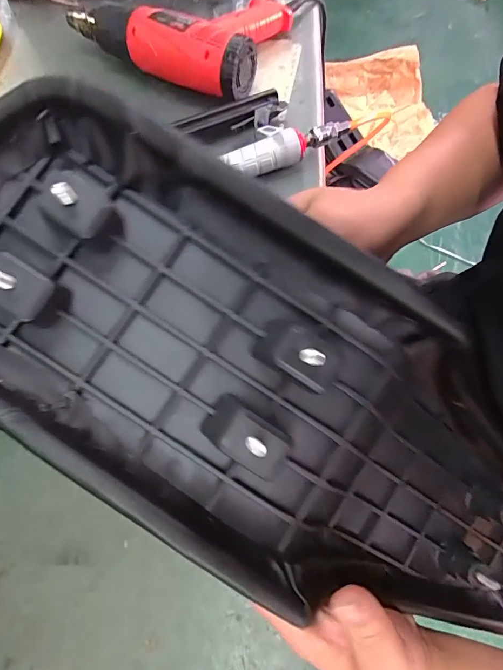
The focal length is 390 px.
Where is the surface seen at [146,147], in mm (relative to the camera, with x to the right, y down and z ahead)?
(-53, -94, 198)

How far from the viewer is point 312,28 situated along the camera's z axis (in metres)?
0.58

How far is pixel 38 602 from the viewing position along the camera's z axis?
13.93 inches

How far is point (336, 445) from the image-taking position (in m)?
0.21

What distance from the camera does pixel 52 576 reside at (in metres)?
0.36

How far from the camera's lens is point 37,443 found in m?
0.17

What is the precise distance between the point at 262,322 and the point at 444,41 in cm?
183.4

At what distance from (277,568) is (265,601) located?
16 mm

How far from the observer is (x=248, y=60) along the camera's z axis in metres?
0.49

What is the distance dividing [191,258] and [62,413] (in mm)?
104

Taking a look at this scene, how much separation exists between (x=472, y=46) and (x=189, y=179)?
72.49 inches

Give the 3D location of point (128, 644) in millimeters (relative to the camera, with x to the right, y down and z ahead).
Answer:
(-108, 275, 338)

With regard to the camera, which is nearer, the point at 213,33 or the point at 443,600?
the point at 443,600

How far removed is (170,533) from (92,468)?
47mm

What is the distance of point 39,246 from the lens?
208mm

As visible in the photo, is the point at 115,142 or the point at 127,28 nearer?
the point at 115,142

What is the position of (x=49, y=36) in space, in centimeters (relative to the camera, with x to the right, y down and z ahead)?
(-31.2, -46.2, 61.2)

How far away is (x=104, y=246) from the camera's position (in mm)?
211

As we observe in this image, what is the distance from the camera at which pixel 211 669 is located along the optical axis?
33.2cm

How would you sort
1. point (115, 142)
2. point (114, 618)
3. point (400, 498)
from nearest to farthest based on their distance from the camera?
point (115, 142) < point (400, 498) < point (114, 618)

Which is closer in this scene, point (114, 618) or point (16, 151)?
point (16, 151)

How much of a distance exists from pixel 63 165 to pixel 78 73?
506 millimetres

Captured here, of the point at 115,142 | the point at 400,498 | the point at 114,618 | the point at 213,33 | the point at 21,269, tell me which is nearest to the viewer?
the point at 21,269
